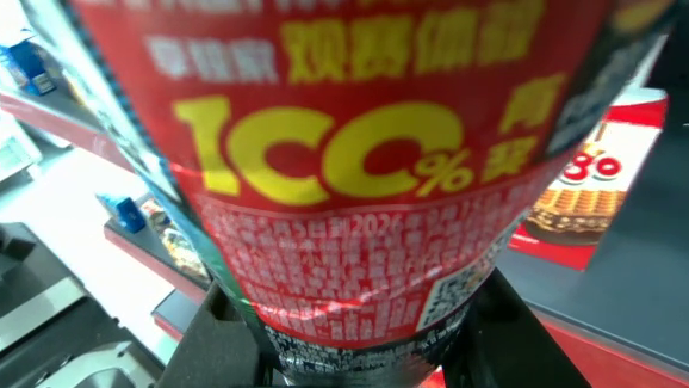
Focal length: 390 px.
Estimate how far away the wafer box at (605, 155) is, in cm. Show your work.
Actual span: about 13.5 cm
Endpoints: (545, 258), (645, 89)
Apparent span = sqrt((645 - 545)^2 + (258 - 89)^2) = 196 px
Depth = focal length * actual span / apparent span = 390 * 13.5 / 196 = 26.9 cm
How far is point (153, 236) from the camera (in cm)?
97.6
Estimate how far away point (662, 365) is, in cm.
24.6
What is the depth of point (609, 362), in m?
0.260
